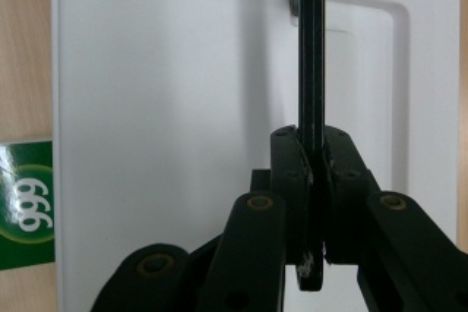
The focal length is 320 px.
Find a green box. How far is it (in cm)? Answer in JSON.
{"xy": [16, 205], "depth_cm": 21.1}
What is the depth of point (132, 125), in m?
0.168
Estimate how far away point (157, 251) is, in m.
0.062
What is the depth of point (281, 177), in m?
0.082
